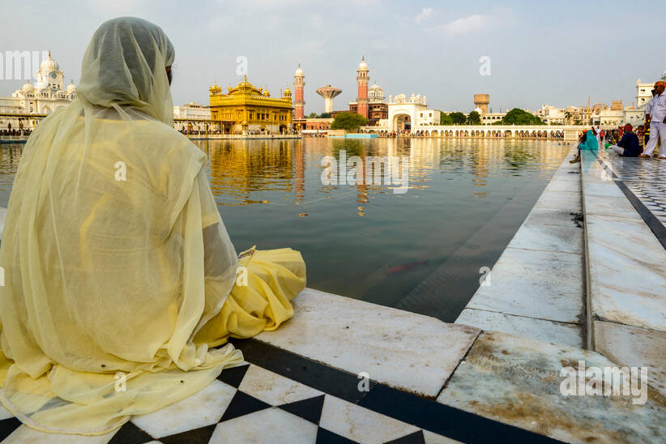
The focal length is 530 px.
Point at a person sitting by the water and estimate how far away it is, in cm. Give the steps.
Position in the image: (119, 254)
Edge pixels: (104, 432), (138, 21)
Apparent size = √((138 - 104)² + (432 - 21)²) = 412 px
True size ≈ 84.4 cm
Distance from the camera = focal length · true size / apparent size = 530 · 84.4 / 412 = 108.6 cm
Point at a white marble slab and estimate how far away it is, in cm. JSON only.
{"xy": [618, 422], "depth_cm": 99.7}
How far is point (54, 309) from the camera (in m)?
1.079
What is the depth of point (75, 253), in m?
1.071
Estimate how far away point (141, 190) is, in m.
1.076
